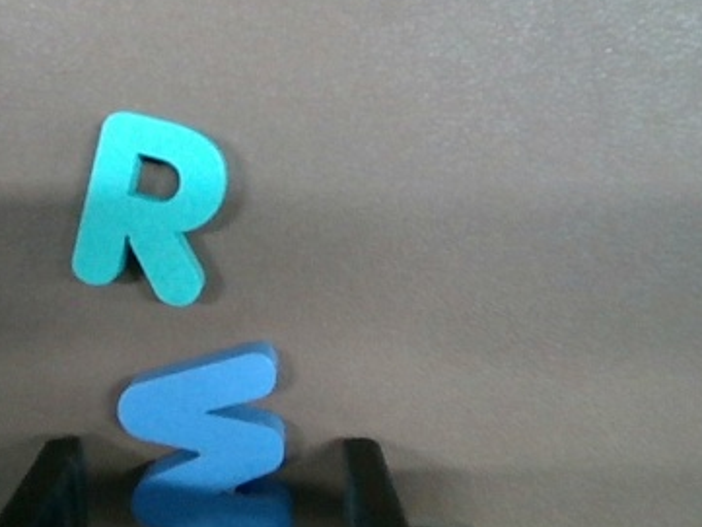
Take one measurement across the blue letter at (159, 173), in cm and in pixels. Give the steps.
Real span ≈ 2.7 cm
Opposite edges: (139, 261), (172, 123)
Span in the image = √((172 - 139)² + (261 - 123)²) = 142 px
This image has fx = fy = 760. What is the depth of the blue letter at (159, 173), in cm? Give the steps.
Depth = focal length · real span / span in the image = 760 · 2.7 / 142 = 14.5 cm
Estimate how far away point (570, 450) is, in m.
0.149
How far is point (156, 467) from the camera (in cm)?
15.1
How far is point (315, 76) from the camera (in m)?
0.146
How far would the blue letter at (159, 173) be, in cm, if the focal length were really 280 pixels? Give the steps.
Depth = focal length · real span / span in the image = 280 · 2.7 / 142 = 5.3 cm
